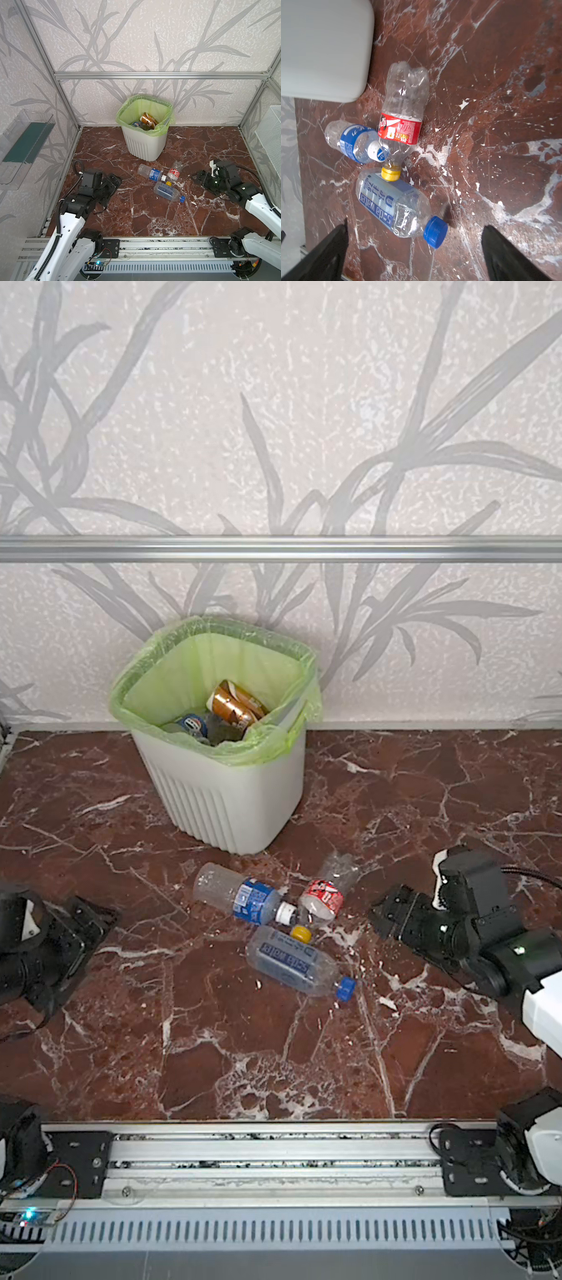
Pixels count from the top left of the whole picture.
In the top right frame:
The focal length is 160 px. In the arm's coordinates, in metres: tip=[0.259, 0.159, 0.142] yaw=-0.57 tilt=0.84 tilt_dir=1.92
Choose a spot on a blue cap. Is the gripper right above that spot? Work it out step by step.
Blue cap: pixel (435, 232)
Where the gripper would land: (482, 185)
Offset right in the image ~ -0.041 m
Offset up in the image ~ -0.053 m
Image right, in the arm's axes = (cos(yaw), sin(yaw)) = (cos(-0.57), sin(-0.57)) = (0.842, -0.540)
Image up, in the arm's axes = (-sin(yaw), cos(yaw)) = (0.540, 0.842)
Move = offset right * image right + offset up * image up = -0.041 * (0.842, -0.540) + (-0.053) * (0.540, 0.842) = (-0.063, -0.022) m
Goal = tip + move = (0.259, 0.159) + (-0.063, -0.022) = (0.196, 0.137) m
Length of the move = sqrt((-0.063)**2 + (-0.022)**2) = 0.067 m
Lined up (within 0.02 m)? 0.067 >= 0.02, so no
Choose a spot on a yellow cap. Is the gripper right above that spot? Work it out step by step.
Yellow cap: pixel (391, 174)
Where the gripper would land: (482, 185)
Offset right in the image ~ -0.118 m
Offset up in the image ~ 0.004 m
Image right, in the arm's axes = (cos(yaw), sin(yaw)) = (cos(-0.57), sin(-0.57)) = (0.842, -0.540)
Image up, in the arm's axes = (-sin(yaw), cos(yaw)) = (0.540, 0.842)
Move = offset right * image right + offset up * image up = -0.118 * (0.842, -0.540) + 0.004 * (0.540, 0.842) = (-0.097, 0.067) m
Goal = tip + move = (0.259, 0.159) + (-0.097, 0.067) = (0.162, 0.226) m
Length of the move = sqrt((-0.097)**2 + 0.067**2) = 0.118 m
Lined up (within 0.02 m)? 0.118 >= 0.02, so no
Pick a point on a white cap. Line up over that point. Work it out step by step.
White cap: pixel (374, 151)
Where the gripper would land: (482, 185)
Offset right in the image ~ -0.151 m
Offset up in the image ~ 0.037 m
Image right, in the arm's axes = (cos(yaw), sin(yaw)) = (cos(-0.57), sin(-0.57)) = (0.842, -0.540)
Image up, in the arm's axes = (-sin(yaw), cos(yaw)) = (0.540, 0.842)
Move = offset right * image right + offset up * image up = -0.151 * (0.842, -0.540) + 0.037 * (0.540, 0.842) = (-0.107, 0.113) m
Goal = tip + move = (0.259, 0.159) + (-0.107, 0.113) = (0.152, 0.272) m
Length of the move = sqrt((-0.107)**2 + 0.113**2) = 0.156 m
Lined up to begin with (within 0.02 m)? 0.156 >= 0.02, so no
